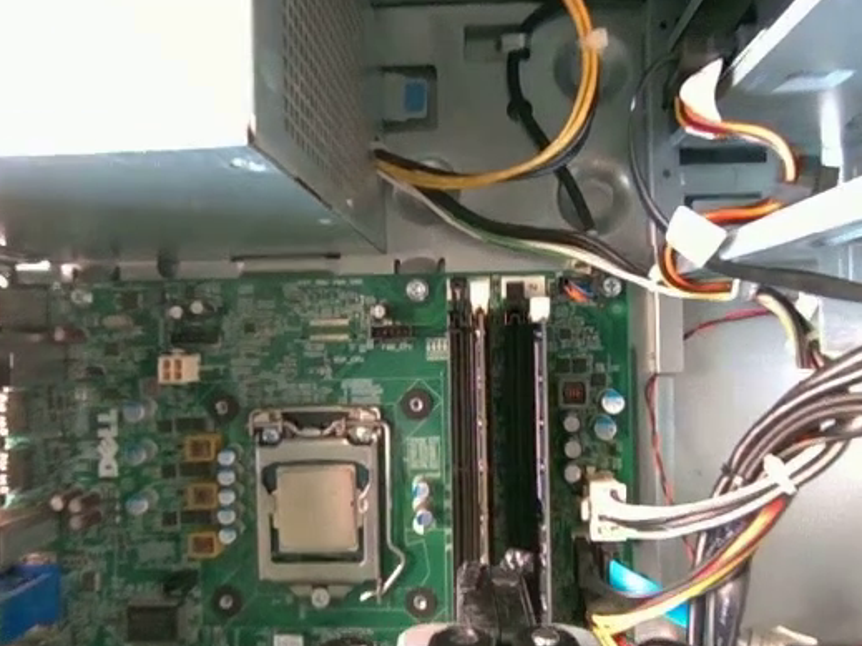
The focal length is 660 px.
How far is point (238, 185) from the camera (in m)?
0.14
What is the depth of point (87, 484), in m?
0.26
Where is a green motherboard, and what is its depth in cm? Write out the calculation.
Location: (208, 401)
Endpoints: (54, 504), (634, 460)
Apparent size = √((634 - 54)² + (504 - 460)²) = 582 px
Real size ≈ 21.8 cm
Depth = focal length × real size / apparent size = 660 × 21.8 / 582 = 24.7 cm
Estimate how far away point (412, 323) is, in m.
0.25
